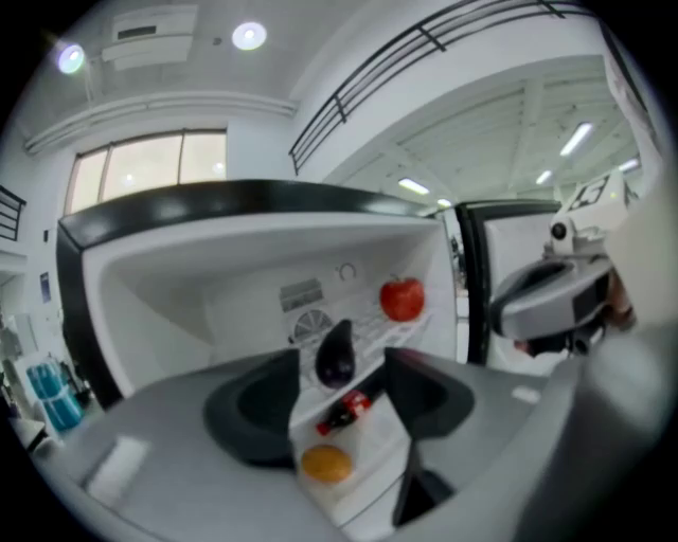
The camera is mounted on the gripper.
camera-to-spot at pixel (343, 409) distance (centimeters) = 29
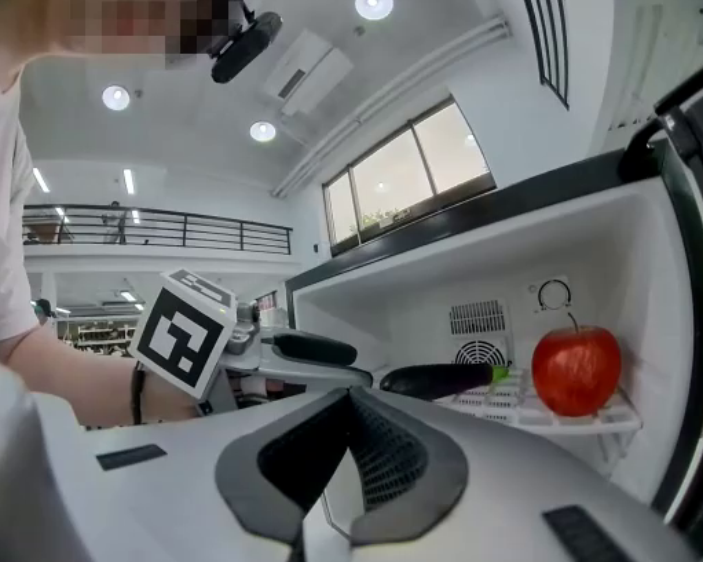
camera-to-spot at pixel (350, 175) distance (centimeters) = 435
